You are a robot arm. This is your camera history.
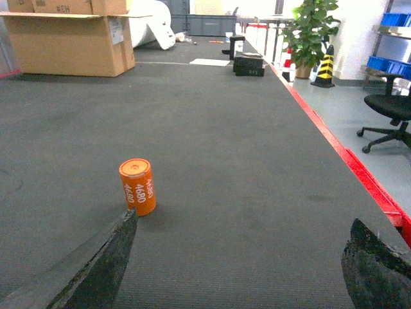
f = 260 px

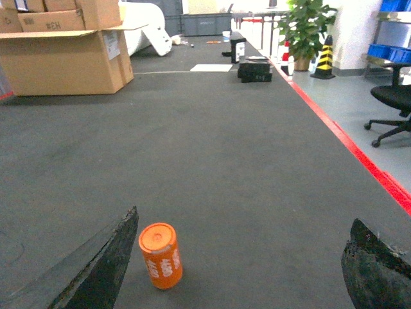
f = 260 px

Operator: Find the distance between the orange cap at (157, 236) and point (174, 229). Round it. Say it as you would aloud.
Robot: Twelve centimetres
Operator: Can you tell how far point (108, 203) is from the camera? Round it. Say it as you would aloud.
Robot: Fifty centimetres
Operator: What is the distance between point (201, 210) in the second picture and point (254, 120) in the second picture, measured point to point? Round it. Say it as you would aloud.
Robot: Forty-four centimetres
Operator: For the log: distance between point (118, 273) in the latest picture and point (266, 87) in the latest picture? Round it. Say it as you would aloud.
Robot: One hundred eleven centimetres
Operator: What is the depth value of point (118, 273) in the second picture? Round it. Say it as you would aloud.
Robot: Eight centimetres
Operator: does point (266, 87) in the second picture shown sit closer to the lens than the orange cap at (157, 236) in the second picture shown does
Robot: No
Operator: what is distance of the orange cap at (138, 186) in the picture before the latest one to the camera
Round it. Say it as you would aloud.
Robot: Thirty-eight centimetres
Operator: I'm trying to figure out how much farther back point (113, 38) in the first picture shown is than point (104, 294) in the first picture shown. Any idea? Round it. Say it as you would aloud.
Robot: One hundred five centimetres
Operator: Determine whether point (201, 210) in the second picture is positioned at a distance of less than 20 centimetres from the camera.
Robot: No
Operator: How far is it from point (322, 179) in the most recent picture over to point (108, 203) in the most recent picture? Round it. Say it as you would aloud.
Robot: Forty-four centimetres
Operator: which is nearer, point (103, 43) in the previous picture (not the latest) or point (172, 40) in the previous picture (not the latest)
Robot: Point (103, 43) in the previous picture (not the latest)
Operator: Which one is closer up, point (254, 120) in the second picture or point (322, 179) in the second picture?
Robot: Point (322, 179) in the second picture
